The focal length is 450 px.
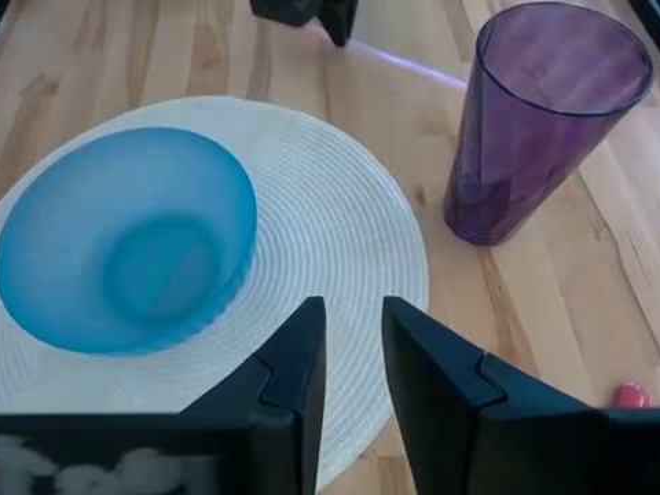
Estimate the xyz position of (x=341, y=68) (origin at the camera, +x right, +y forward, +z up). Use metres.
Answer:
(0.012, 0.461, 0.185)

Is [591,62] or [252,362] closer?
[252,362]

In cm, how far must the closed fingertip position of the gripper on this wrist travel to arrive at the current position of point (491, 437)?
5.2

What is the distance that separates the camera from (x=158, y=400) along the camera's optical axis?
0.995 feet

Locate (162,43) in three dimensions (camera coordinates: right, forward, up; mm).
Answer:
(-183, 484, 224)

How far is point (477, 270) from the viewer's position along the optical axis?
35.0cm

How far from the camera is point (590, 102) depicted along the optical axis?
0.886 feet

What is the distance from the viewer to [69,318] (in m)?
0.298

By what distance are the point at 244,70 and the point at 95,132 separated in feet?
0.521

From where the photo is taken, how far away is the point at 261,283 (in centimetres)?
34.5

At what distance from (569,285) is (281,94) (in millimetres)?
311

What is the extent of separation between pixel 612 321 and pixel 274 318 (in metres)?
0.248

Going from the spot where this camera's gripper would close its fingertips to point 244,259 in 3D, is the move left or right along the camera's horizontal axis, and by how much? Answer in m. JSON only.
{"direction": "left", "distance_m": 0.064}

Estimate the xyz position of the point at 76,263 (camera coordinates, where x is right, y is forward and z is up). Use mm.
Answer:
(-190, 330, -12)

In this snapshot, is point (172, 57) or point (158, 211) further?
point (172, 57)

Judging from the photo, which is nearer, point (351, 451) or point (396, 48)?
point (351, 451)

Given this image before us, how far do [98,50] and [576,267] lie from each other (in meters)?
0.518

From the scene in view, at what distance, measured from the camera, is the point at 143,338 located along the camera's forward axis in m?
0.309

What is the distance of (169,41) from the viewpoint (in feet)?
1.591

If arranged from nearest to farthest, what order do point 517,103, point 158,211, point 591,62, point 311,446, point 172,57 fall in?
point 311,446, point 517,103, point 591,62, point 158,211, point 172,57

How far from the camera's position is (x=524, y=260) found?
0.353m

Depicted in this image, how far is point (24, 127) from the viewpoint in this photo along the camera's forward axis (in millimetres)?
427

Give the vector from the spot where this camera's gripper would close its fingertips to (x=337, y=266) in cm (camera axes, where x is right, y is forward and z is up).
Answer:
(-0.3, 24.2, 0.4)

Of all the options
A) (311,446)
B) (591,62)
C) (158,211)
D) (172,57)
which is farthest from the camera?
(172,57)

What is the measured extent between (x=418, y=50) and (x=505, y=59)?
21.7 cm

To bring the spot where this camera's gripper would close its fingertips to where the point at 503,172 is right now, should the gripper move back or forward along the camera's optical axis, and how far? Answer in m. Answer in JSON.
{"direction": "forward", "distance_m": 0.163}

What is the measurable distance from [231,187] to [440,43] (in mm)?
299
